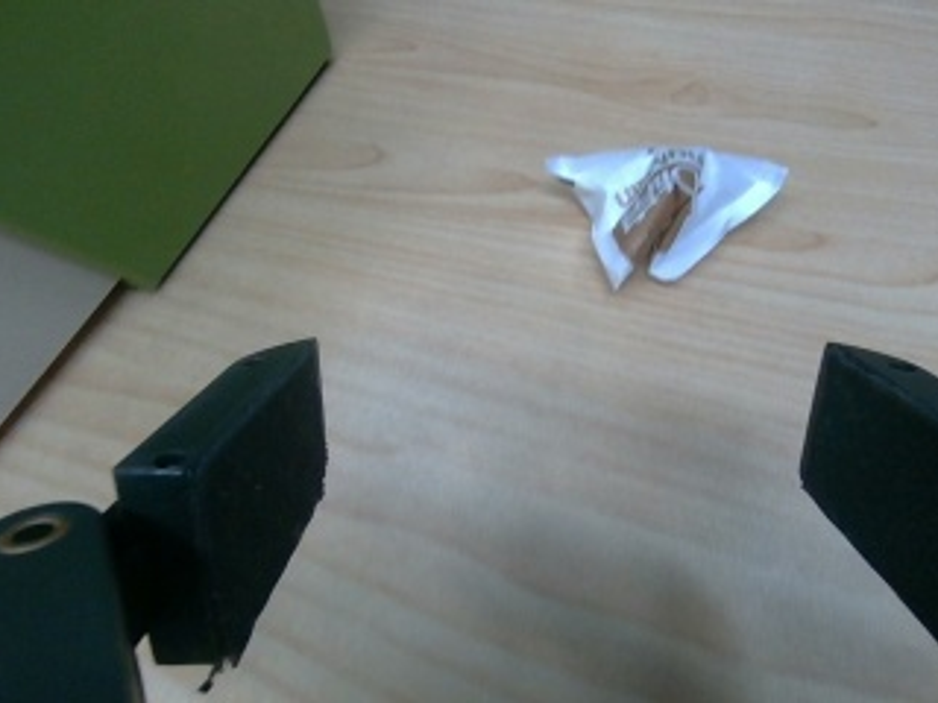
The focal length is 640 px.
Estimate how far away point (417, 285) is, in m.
0.17
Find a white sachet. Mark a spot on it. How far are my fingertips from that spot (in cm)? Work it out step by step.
Where the fingertips would meet: pixel (550, 388), depth ≈ 11.2 cm
White sachet: pixel (666, 197), depth ≈ 15.4 cm
Forward = object depth - fingertip depth = 15.4 - 11.2 = 4.2 cm
Right of the fingertips ≈ 3.1 cm
Down from the fingertips ≈ -4.4 cm
Distance = sqrt(forward^2 + right^2 + down^2) = sqrt(4.2^2 + 3.1^2 + (-4.4)^2) = 6.8 cm
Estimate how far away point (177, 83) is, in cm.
16.8
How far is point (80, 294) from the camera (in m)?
0.16
